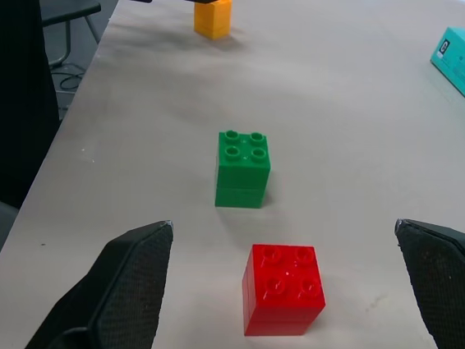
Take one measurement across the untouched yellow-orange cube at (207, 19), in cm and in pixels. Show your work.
Physical size ≈ 3.8 cm
Endpoints: (195, 19), (230, 19)
Apparent size = 230 − 195 = 35 px
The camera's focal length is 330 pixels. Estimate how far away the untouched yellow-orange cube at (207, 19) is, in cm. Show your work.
Depth = focal length × physical size ÷ apparent size = 330 × 3.8 ÷ 35 = 35.8 cm
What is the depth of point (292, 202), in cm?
22.1
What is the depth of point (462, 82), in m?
0.385
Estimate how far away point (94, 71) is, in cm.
28.0
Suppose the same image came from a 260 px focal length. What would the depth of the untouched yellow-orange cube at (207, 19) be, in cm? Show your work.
Depth = focal length × physical size ÷ apparent size = 260 × 3.8 ÷ 35 = 28.2 cm
